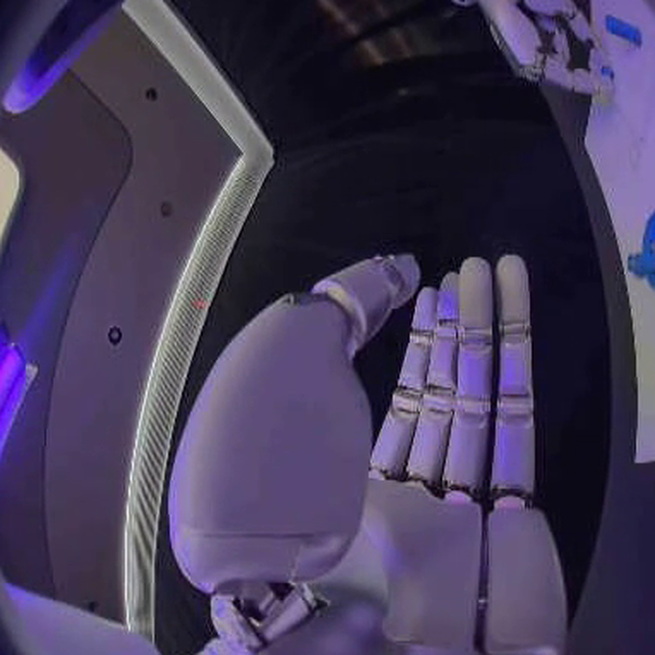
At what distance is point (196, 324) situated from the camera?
1.37m

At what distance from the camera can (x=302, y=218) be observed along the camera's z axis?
1.16 m

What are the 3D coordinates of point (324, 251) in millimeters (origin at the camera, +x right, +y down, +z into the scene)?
(-13, -263, 982)

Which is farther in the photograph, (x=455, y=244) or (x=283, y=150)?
(x=283, y=150)

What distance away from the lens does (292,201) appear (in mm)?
1279

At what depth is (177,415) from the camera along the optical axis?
1.29 m

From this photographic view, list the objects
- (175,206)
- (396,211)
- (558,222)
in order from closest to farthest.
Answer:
1. (558,222)
2. (396,211)
3. (175,206)

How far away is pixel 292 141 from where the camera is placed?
161.2cm

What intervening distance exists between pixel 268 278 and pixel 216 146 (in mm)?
1033

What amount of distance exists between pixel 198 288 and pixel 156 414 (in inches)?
26.72

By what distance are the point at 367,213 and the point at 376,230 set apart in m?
0.10

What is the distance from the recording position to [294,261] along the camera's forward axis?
1.07m

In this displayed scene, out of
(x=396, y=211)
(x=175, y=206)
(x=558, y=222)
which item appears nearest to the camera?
(x=558, y=222)

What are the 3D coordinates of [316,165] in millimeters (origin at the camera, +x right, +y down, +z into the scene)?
(-83, -781, 1284)

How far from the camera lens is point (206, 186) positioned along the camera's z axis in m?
1.41

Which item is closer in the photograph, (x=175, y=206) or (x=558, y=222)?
(x=558, y=222)

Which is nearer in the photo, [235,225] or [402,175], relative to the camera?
[402,175]

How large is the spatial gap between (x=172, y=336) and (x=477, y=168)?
1.72 metres

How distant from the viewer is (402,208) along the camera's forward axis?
83.0 cm

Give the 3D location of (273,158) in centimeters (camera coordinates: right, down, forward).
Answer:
(-46.0, -109.3, 169.6)

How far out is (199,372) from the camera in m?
1.27

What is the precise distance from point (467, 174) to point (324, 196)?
2.227 ft

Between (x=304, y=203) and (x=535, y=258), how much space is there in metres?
1.08
